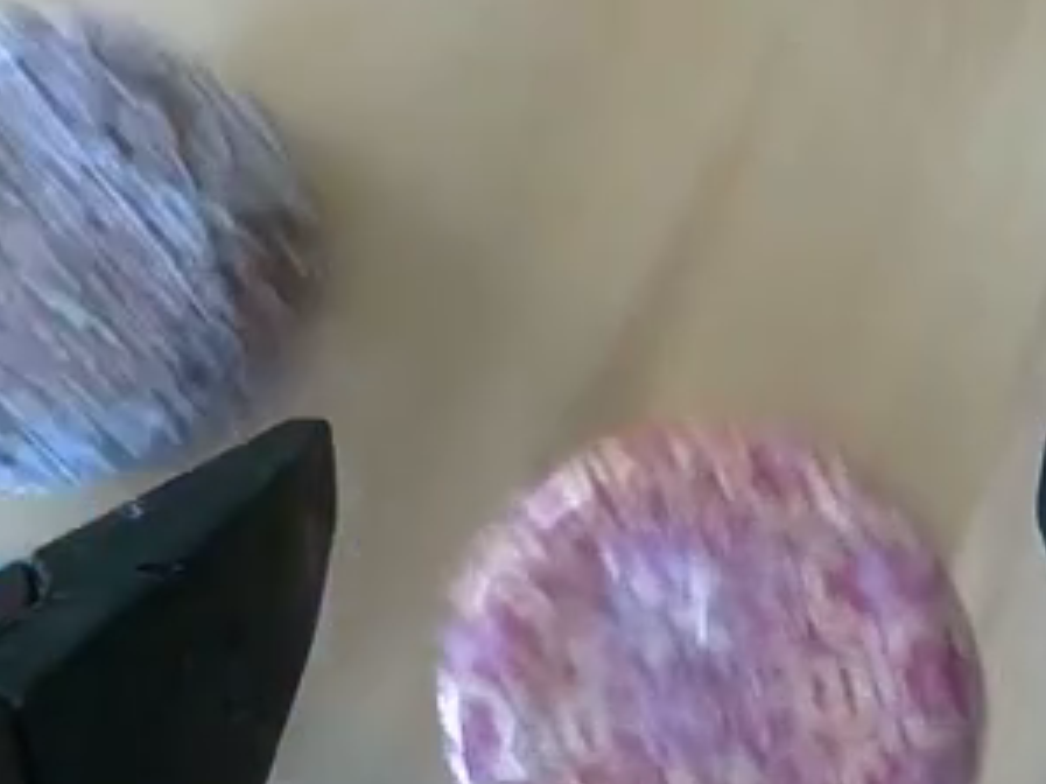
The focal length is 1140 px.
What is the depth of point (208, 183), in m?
0.137
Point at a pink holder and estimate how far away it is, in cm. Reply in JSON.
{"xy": [711, 635], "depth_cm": 12.0}
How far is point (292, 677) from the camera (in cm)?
9.5
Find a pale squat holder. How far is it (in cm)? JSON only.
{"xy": [68, 292], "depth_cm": 13.4}
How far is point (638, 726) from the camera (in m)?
0.121
